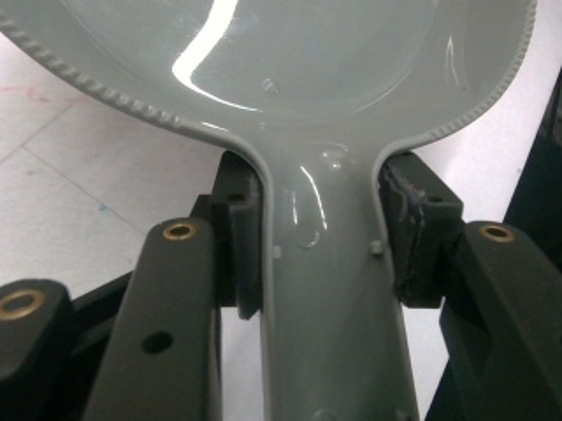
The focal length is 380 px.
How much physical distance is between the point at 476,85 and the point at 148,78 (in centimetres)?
10.2

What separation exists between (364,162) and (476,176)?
0.436 feet

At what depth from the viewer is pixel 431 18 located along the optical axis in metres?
0.141

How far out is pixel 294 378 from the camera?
81 mm

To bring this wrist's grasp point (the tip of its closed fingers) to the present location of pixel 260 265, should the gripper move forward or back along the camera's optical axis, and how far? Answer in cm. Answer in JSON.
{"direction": "back", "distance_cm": 2.0}

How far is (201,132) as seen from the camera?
3.61 inches

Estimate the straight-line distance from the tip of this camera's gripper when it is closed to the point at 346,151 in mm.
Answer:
16

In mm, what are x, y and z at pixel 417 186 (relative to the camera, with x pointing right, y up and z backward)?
(31, 5, -87)

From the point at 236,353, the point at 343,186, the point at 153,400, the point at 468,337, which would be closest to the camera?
the point at 153,400

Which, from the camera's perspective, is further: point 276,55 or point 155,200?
point 155,200

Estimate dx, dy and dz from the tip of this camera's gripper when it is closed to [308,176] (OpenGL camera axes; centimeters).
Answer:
(-0.1, 0.4, 0.8)

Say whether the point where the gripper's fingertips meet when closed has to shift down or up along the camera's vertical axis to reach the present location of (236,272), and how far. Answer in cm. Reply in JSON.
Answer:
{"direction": "down", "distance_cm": 1.8}

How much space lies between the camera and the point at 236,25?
4.92 inches

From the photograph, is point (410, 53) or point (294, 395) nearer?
point (294, 395)

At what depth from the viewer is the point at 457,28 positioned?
13.9cm

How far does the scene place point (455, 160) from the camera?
0.667 ft

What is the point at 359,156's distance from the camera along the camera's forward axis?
3.99 inches

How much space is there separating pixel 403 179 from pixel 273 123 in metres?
0.044

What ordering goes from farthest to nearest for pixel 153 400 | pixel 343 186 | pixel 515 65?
pixel 515 65, pixel 343 186, pixel 153 400

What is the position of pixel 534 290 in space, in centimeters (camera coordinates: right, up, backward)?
(4.3, -1.3, -6.2)

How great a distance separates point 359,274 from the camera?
8.9 centimetres

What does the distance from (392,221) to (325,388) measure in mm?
41

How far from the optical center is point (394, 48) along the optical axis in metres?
0.137

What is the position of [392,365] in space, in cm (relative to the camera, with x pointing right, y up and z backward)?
(2.4, -3.3, -8.1)

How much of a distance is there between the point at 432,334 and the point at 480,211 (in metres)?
0.071

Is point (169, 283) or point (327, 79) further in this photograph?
point (327, 79)
